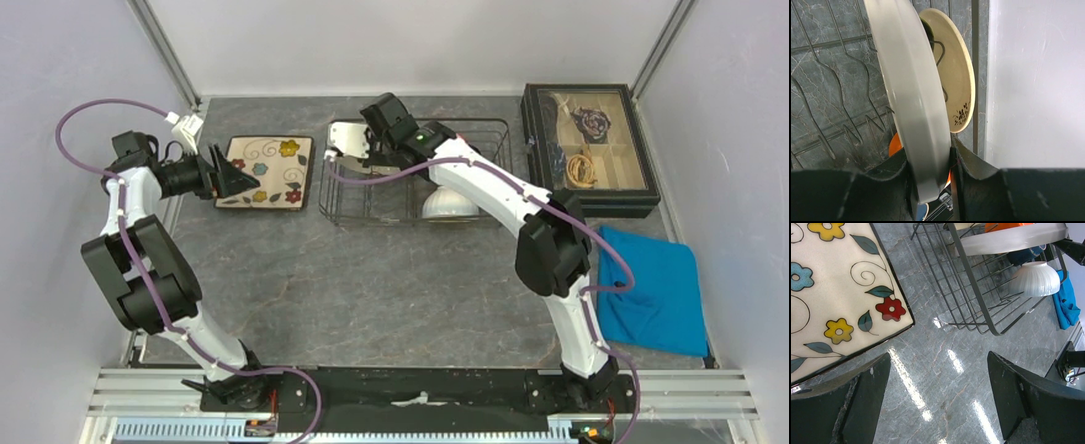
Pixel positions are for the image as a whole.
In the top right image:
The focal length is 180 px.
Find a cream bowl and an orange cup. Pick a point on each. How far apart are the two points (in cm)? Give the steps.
Cream bowl: at (954, 78), depth ~ 21.3 cm
Orange cup: at (896, 145), depth ~ 27.8 cm
Gap across the image ~ 12.4 cm
Depth gap = 27.8 - 21.3 = 6.5 cm
Distance = sqrt(gap across the image**2 + depth gap**2) = sqrt(12.4**2 + 6.5**2) = 14.0 cm
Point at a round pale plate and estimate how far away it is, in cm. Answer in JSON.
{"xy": [910, 92], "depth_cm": 8.5}
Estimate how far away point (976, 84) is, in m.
0.423
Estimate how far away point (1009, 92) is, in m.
0.456
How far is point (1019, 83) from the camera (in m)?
0.424
